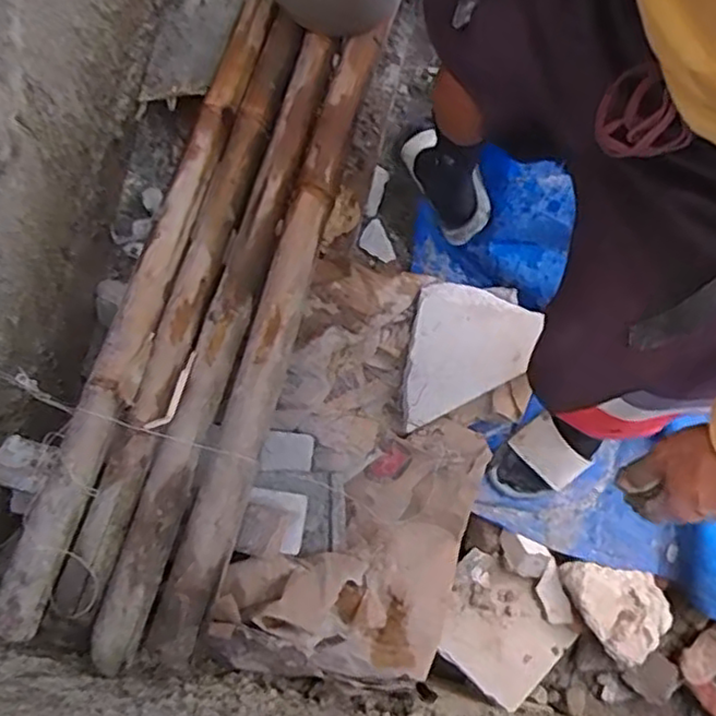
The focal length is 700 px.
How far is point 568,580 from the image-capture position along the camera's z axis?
1.03m

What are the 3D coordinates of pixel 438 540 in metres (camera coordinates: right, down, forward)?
(0.126, 0.287, 1.092)

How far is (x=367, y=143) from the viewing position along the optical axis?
1.18 m

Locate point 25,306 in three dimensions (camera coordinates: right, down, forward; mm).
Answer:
(-464, -72, 972)

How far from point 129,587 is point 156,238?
40.2 centimetres

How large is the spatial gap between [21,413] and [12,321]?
5.42 inches

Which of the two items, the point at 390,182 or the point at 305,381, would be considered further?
the point at 390,182

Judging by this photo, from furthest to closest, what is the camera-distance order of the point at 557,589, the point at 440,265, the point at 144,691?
the point at 440,265
the point at 557,589
the point at 144,691

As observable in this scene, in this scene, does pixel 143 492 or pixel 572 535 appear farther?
pixel 572 535

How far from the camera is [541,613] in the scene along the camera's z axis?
1.05 meters

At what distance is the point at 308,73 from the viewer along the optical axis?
93.9cm

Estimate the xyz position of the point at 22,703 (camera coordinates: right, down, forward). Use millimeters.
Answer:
(-284, 292, 589)

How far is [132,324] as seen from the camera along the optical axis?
80.9 cm

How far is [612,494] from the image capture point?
111.9 centimetres

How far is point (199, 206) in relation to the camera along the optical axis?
2.832 feet

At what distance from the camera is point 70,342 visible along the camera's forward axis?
1099 mm

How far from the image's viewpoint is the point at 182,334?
824 mm

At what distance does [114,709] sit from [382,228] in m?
0.83

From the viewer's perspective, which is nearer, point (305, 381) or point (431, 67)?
point (305, 381)

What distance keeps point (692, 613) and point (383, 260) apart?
0.78m

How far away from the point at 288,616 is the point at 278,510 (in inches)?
4.92

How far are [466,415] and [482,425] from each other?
36 millimetres

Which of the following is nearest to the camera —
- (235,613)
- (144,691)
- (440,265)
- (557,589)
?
(144,691)
